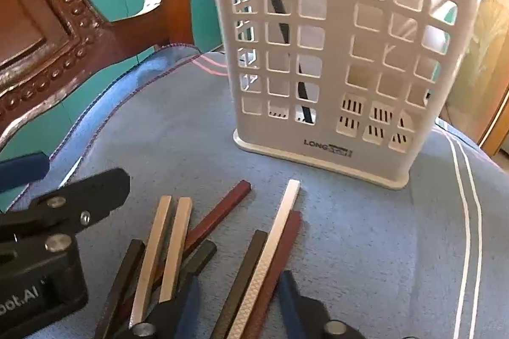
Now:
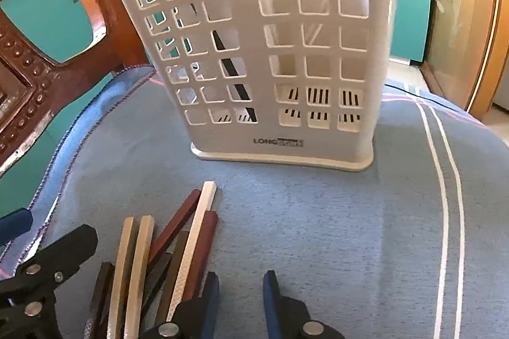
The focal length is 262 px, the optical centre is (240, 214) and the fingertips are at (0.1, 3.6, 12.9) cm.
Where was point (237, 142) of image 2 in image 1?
[287, 140]
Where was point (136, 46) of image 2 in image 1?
[187, 24]
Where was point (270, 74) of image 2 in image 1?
[343, 81]
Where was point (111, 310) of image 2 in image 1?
[138, 293]
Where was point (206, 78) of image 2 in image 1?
[276, 70]
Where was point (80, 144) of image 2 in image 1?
[113, 110]
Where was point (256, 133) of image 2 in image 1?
[308, 135]
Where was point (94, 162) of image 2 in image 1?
[125, 132]
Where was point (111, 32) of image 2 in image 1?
[166, 4]
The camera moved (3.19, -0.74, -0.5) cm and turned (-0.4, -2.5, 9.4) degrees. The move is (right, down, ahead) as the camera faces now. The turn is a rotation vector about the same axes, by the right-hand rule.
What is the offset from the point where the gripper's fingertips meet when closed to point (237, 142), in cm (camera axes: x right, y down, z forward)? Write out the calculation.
Same point in image 1: (287, 140)
Lens distortion: small
With the camera's turn undone = (287, 140) rotated by (0.4, 2.5, -9.4) degrees = (286, 130)
Parallax in x = 286 − 237 = 49 px
Pixels from centre = 286 − 240 = 46 px
Depth = (focal length × move right − pixels from centre × move ahead) / parallax = (262 × 3.19 − 46 × (-0.5)) / 49 = (835.78 − (-23)) / 49 = 858.78 / 49 = 17.5 cm
Right of the camera = (x − centre x) × depth / focal length = (237 − 240) × 17.5 / 262 = -0.2 cm
Down from the camera = (y − centre y) × depth / focal length = (142 − 214) × 17.5 / 262 = -4.8 cm
Offset = (right, down, depth) − fingertips = (-0.2, -4.8, 17.5) − (0.1, 3.6, 12.9) = (-0.3, -8.4, 4.6) cm
Between the fingers? no
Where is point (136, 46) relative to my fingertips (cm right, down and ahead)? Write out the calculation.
Same point in image 1: (187, 24)
Lens distortion: too large to triangulate
Estimated depth ≈ 22.0 cm
Right of the camera ≈ -11.0 cm
Down from the camera ≈ -17.8 cm
Offset = (right, down, depth) − fingertips = (-11.0, -17.8, 22.0) − (0.1, 3.6, 12.9) = (-11.1, -21.4, 9.1) cm
Between the fingers? no
